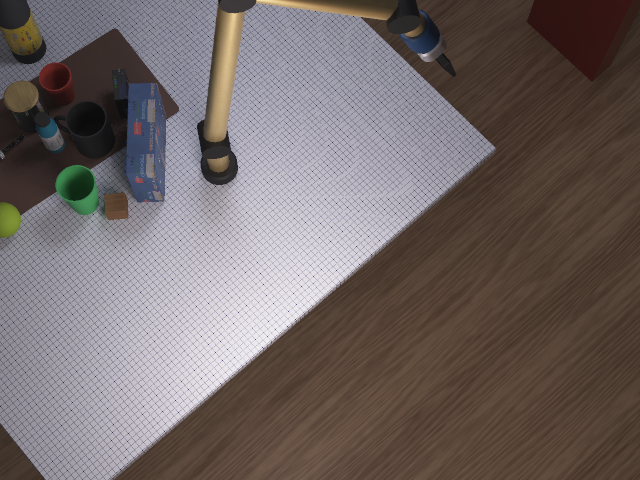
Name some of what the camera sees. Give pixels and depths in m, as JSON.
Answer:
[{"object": "box", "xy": [121, 91], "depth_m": 2.370}]

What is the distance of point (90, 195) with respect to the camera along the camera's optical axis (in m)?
2.280

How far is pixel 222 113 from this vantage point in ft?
6.961

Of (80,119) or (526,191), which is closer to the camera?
(80,119)

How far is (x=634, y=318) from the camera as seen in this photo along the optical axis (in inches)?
125.06

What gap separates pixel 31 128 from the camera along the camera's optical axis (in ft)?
7.912

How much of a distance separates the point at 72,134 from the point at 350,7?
754 mm

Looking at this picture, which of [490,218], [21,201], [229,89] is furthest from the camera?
[490,218]

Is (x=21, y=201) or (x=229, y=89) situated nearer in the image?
(x=229, y=89)

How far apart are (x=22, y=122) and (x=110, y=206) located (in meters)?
0.271

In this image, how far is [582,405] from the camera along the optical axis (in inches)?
121.70

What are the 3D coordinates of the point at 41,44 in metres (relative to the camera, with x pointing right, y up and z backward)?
(-0.615, 0.432, -2.470)

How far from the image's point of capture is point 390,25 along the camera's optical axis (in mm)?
1911

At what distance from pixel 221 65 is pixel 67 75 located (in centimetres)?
60.1

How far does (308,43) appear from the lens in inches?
99.17

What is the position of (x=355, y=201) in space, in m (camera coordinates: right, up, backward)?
(0.076, 0.082, -2.390)

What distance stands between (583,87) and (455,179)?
1186 millimetres

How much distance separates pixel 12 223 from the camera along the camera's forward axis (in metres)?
2.307
